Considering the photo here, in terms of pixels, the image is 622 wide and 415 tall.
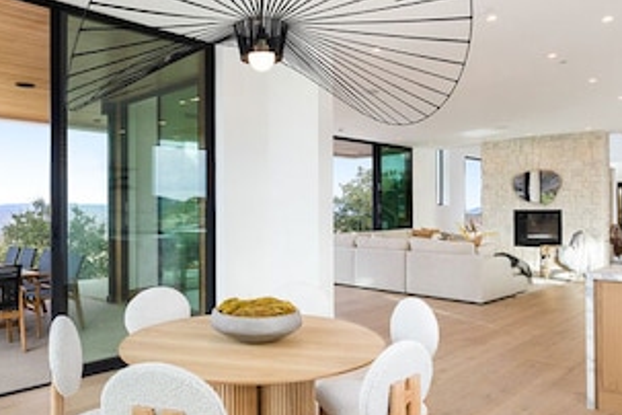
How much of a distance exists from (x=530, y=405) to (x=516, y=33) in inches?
115

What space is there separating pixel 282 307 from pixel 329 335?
0.84 feet

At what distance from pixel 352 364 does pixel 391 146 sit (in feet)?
33.4

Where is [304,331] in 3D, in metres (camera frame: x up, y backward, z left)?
(-0.57, -2.41, 0.04)

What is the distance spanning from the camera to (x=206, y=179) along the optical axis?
4471 millimetres

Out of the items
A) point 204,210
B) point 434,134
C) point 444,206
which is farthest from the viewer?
point 444,206

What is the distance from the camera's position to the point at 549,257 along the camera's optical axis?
10241 mm

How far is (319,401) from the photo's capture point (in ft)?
7.79

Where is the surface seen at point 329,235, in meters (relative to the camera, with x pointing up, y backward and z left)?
(-0.25, -4.75, -0.14)

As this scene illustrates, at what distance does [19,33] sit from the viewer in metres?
4.04

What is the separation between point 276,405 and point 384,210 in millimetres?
9832

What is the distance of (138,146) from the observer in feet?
13.5

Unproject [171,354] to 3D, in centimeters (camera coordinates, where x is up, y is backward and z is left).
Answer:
(-57, -198, 55)

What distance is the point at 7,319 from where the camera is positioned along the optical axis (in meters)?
4.57

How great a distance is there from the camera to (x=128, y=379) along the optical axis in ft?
4.34

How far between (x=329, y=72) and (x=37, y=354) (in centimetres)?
350

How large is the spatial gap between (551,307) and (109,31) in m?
5.83

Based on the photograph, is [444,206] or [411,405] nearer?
[411,405]

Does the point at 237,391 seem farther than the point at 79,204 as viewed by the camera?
No

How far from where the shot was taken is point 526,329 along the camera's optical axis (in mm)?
5417

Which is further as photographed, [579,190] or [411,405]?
[579,190]

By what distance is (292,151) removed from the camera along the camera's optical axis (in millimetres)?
4772

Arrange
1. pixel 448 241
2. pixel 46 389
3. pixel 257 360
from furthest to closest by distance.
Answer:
pixel 448 241 → pixel 46 389 → pixel 257 360
